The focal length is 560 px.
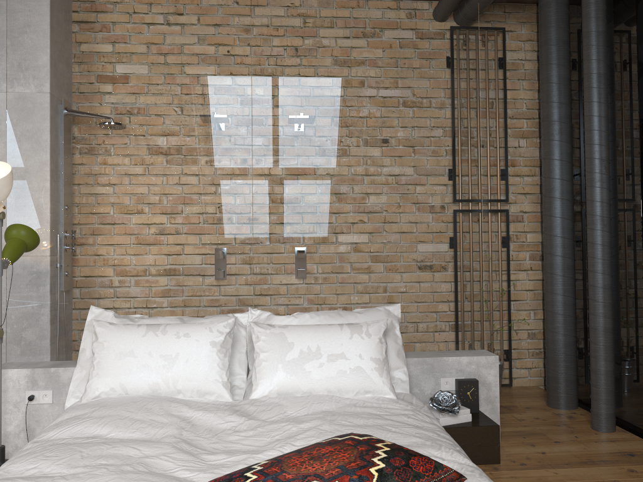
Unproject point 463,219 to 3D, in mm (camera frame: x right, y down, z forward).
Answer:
(875, -129, 3427)

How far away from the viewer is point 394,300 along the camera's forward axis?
11.1 feet

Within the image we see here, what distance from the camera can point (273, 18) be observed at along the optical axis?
3.36m

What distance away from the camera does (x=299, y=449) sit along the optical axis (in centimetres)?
164

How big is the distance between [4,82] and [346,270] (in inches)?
106

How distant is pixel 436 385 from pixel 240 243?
140 cm

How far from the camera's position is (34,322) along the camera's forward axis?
320cm

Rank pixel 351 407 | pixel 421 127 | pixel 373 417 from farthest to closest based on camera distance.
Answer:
pixel 421 127
pixel 351 407
pixel 373 417

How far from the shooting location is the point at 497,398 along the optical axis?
321cm

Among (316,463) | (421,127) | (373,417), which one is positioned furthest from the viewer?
(421,127)

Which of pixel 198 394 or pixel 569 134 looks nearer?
pixel 198 394

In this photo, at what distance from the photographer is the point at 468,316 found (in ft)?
11.2

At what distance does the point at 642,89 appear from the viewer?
10.8ft

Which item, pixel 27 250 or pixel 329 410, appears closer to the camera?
pixel 329 410

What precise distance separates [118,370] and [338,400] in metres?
1.05

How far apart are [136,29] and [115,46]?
0.53 ft

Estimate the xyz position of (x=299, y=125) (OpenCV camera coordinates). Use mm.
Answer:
(-134, -695, 3358)

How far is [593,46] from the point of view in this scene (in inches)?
134

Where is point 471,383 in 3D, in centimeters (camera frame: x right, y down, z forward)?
(84, 79, 311)

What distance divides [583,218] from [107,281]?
320 centimetres

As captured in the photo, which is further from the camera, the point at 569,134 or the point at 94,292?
the point at 569,134

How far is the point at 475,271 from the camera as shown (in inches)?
135

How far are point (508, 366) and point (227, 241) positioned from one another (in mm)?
2532
